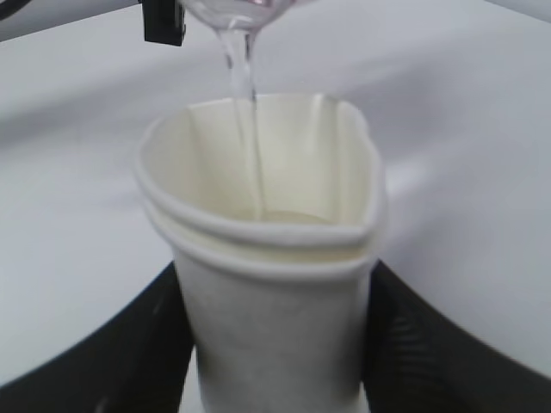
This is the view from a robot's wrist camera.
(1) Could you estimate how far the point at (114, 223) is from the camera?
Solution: That's 10.9 in.
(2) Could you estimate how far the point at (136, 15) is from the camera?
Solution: That's 23.8 in.
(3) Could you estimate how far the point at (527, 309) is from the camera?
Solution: That's 7.6 in.
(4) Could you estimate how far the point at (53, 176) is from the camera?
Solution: That's 12.8 in.
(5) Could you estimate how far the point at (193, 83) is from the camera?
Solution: That's 16.3 in.
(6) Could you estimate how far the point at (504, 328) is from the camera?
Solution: That's 7.4 in.
